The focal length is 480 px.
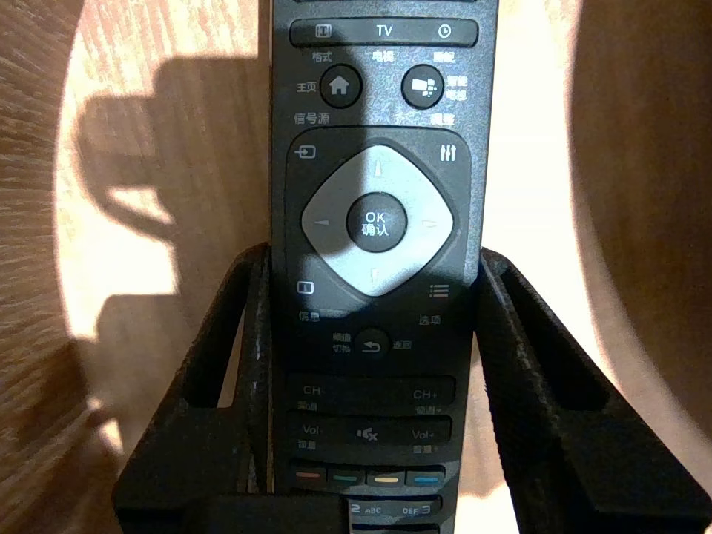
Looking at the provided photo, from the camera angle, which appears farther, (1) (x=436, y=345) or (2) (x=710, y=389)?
(2) (x=710, y=389)

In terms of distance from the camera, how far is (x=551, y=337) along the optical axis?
82 mm

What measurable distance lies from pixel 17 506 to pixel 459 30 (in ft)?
0.461

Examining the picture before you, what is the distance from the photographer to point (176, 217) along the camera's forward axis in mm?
137

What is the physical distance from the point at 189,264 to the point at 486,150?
3.63 inches

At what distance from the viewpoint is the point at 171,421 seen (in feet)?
0.194

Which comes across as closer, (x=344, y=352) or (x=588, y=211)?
(x=344, y=352)

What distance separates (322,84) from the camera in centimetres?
8.3

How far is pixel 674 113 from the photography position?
0.144 metres

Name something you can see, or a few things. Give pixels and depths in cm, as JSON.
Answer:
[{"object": "remote", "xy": [374, 89], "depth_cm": 8.4}]

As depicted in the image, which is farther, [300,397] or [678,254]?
[678,254]

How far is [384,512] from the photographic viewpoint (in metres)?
0.098

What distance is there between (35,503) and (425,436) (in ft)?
0.324

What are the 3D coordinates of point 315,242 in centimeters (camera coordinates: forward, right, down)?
(8.8, -0.8, -0.5)

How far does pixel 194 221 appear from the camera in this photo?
0.452 ft

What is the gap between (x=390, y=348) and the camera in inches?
3.60

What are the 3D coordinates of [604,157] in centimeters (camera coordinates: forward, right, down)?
(14.6, 7.3, -3.2)

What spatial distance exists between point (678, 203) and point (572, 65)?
0.172 feet
